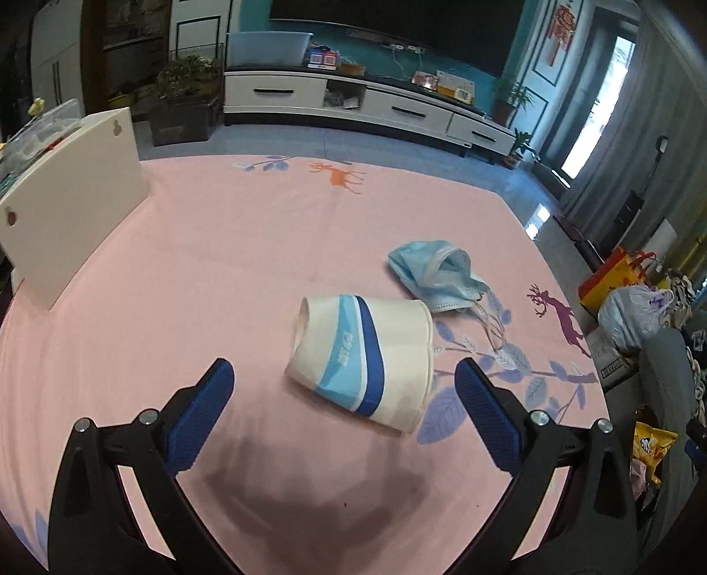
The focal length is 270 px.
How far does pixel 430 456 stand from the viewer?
0.148m

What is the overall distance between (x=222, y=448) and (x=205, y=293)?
117mm

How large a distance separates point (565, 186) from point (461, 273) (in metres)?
2.654

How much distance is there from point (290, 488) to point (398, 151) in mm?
1695

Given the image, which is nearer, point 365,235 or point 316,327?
point 316,327

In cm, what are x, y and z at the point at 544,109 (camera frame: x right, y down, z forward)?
(183.9, -159.7, 157.7)

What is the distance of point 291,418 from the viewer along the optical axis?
152 mm

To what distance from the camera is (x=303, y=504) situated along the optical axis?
0.389ft

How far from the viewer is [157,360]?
0.498 ft

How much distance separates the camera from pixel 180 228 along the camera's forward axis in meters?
0.231

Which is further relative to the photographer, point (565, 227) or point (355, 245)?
point (565, 227)

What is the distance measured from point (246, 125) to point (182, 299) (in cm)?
168.2

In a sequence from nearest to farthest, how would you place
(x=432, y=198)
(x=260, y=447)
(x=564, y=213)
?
(x=260, y=447) < (x=432, y=198) < (x=564, y=213)

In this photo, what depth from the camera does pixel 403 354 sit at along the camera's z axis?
153mm

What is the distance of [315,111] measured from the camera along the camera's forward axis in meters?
1.415

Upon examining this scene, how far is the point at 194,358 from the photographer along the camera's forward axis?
0.528ft

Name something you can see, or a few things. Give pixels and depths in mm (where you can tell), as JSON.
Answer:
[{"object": "teal wall", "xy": [372, 48]}, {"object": "long white TV cabinet", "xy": [363, 103], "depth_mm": 1401}]

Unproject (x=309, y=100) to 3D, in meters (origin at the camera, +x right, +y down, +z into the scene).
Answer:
(-0.202, -1.104, 1.355)
